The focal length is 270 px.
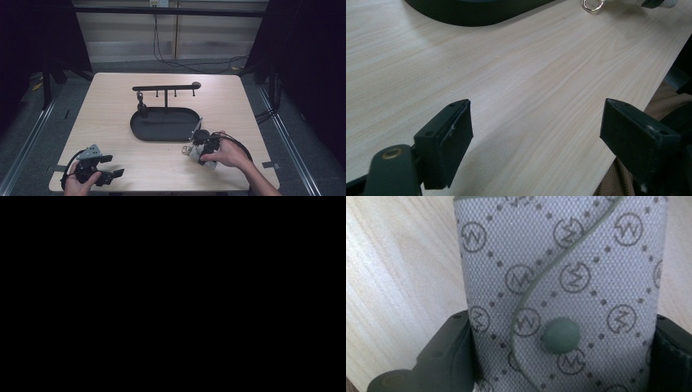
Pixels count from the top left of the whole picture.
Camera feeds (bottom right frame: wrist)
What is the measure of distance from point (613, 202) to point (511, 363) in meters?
0.053

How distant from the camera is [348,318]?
0.451 feet

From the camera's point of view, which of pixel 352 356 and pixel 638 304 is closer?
pixel 638 304

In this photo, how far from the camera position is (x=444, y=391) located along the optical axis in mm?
68

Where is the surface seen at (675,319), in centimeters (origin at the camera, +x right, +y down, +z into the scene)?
(7.4, 1.2, 12.1)

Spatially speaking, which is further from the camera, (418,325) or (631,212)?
(418,325)

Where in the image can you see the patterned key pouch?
(566,317)

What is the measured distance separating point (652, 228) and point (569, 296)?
0.028 meters

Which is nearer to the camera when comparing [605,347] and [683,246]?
[605,347]

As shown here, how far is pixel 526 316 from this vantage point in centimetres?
7.3

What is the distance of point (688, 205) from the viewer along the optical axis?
0.367 feet

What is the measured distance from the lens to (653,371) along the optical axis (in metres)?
0.079

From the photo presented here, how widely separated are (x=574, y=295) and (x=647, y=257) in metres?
0.022

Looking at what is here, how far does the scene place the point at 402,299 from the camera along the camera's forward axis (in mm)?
133

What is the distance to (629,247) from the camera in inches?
2.68

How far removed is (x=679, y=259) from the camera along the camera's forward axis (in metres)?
0.116

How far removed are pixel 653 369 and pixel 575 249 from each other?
46mm

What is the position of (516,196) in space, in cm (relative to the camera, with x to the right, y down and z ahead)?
(-0.1, -2.5, 6.9)
